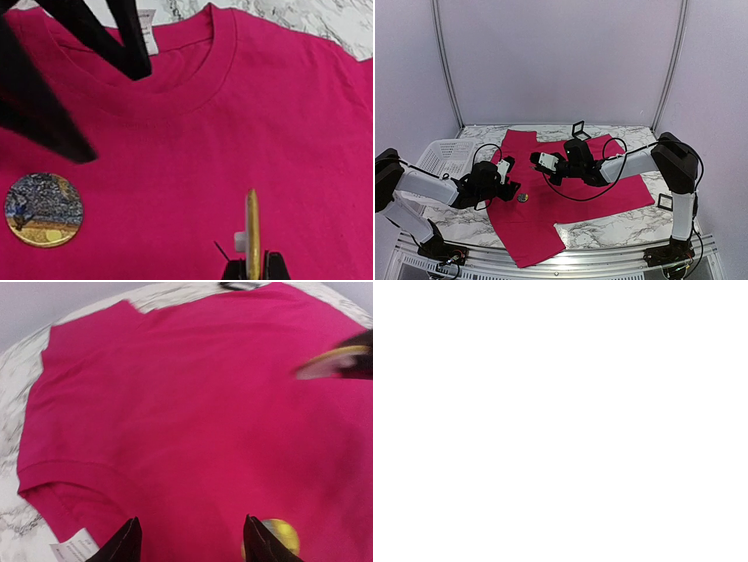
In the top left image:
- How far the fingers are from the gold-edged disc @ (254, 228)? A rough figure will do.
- My estimate: 2 cm.
